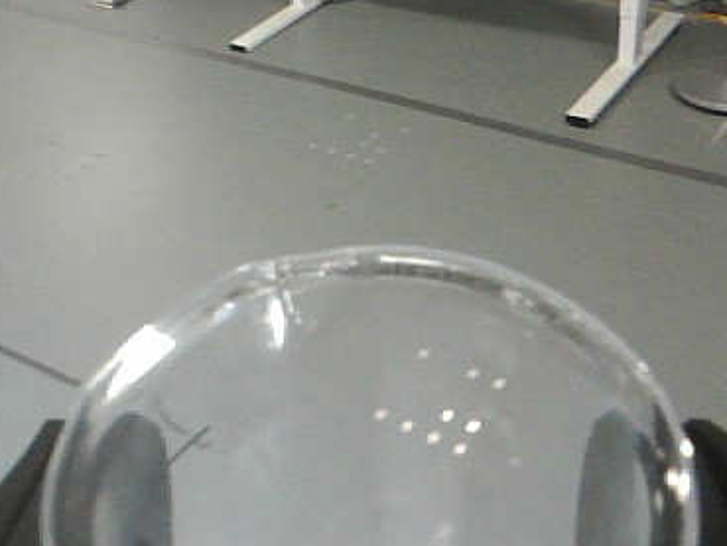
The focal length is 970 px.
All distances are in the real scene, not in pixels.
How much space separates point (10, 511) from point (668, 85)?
2504 mm

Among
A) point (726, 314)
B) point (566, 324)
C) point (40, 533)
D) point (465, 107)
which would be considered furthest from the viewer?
point (465, 107)

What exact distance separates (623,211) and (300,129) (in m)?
0.823

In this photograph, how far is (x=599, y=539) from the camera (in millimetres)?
129

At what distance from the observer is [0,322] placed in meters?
1.874

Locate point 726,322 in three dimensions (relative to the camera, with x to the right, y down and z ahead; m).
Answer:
(0.637, 0.086, 1.716)

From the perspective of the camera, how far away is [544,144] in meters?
2.236

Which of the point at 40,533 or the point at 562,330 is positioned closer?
the point at 40,533

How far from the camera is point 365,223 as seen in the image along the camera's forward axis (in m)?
2.041

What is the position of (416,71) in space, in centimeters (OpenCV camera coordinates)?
(14.2, -54.0, 258.8)

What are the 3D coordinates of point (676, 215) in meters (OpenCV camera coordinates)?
(0.637, -0.117, 1.975)

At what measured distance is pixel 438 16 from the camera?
2.870 m

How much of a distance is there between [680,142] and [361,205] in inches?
29.49

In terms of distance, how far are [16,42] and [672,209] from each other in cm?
202.0

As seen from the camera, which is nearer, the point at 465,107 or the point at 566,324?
the point at 566,324

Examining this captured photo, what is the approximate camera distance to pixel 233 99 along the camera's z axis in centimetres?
254.7

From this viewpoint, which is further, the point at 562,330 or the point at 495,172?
the point at 495,172

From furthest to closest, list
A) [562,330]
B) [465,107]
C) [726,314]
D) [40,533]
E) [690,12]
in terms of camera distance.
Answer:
[690,12], [465,107], [726,314], [562,330], [40,533]

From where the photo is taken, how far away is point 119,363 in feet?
0.432

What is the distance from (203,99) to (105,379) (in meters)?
2.510

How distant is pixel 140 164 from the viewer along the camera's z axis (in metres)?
2.305

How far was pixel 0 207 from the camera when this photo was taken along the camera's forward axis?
86.70 inches

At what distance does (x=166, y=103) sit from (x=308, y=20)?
0.596m
